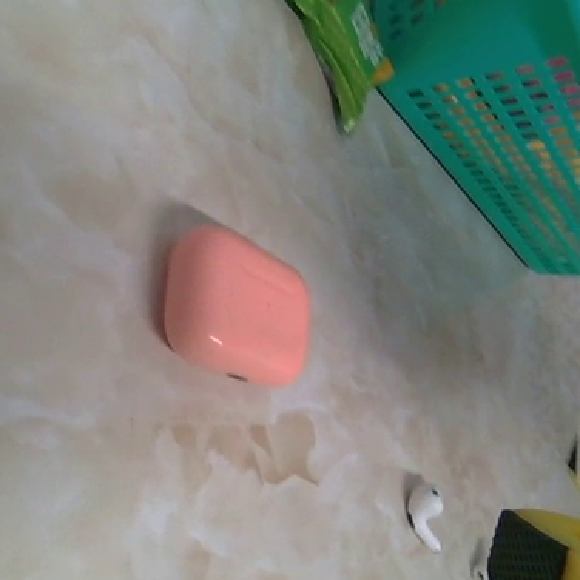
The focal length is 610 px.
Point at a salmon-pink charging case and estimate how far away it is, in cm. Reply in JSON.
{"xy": [238, 306], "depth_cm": 18.3}
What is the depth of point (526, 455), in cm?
42.5
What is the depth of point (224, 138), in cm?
22.6
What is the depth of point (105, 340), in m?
0.171
